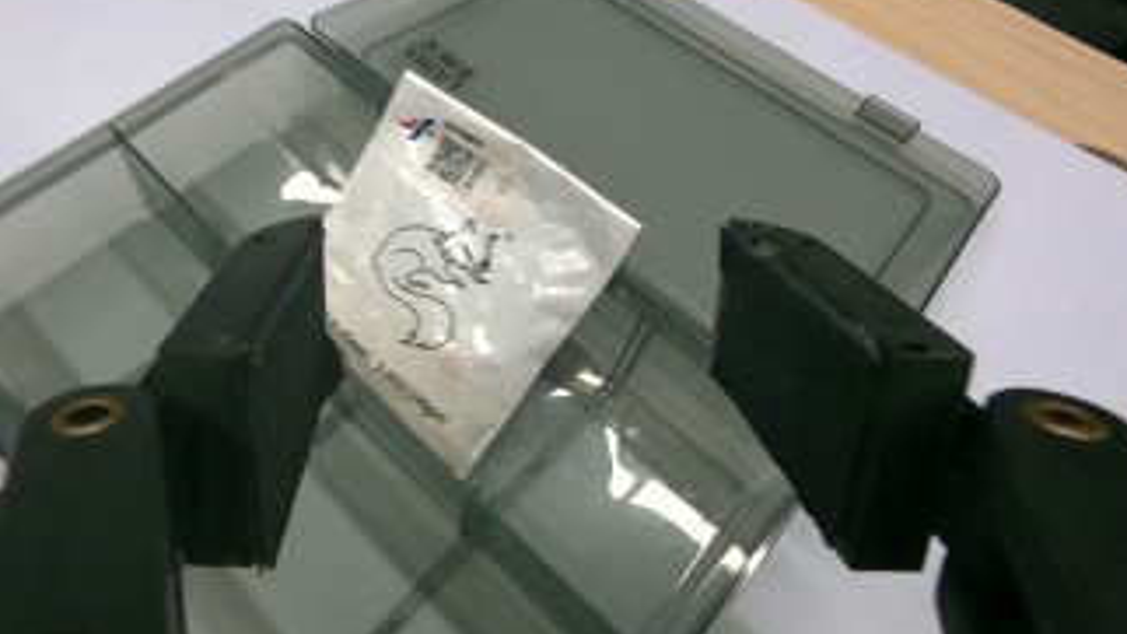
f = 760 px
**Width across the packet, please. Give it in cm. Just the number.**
7.5

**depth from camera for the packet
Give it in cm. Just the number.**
20.2

